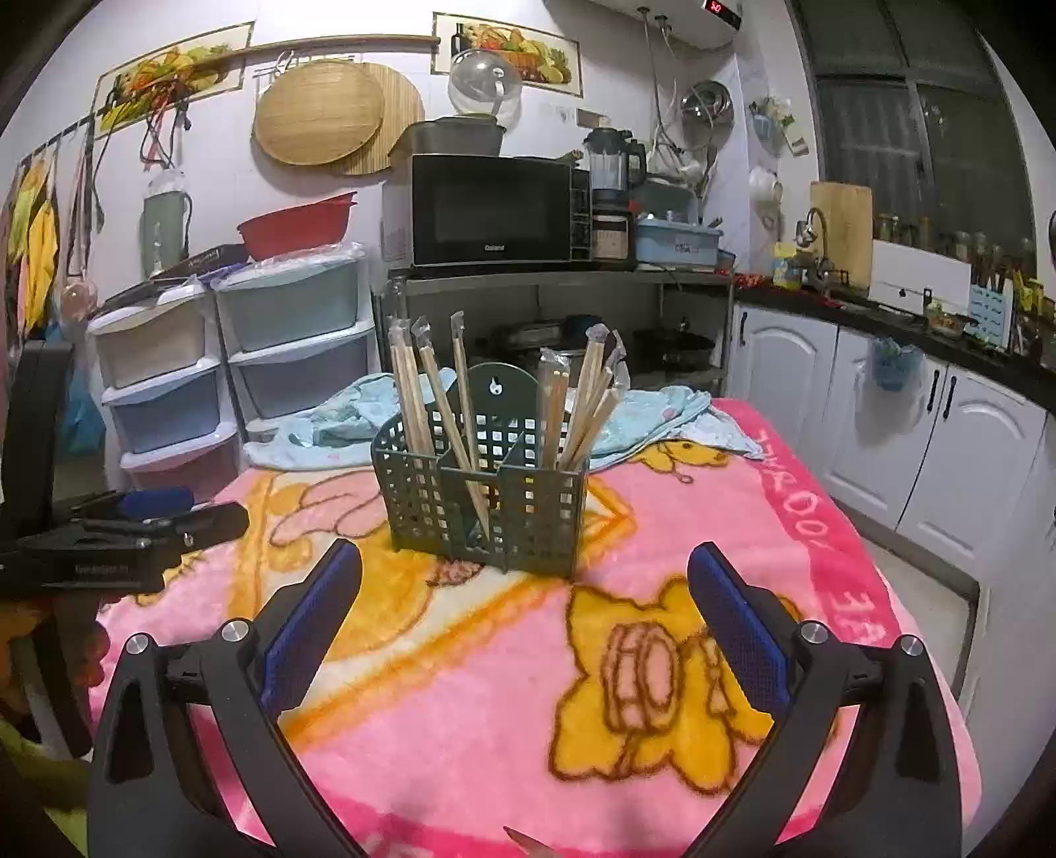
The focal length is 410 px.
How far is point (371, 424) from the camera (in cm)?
56.1
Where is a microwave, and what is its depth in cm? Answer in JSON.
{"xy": [449, 210], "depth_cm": 76.4}
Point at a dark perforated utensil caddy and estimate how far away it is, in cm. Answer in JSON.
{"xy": [533, 507], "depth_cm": 30.6}
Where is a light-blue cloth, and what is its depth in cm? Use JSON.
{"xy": [335, 433], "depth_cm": 55.5}
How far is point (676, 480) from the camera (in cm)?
46.1
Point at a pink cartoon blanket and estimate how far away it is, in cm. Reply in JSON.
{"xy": [470, 701], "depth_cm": 22.2}
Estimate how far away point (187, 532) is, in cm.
12.4
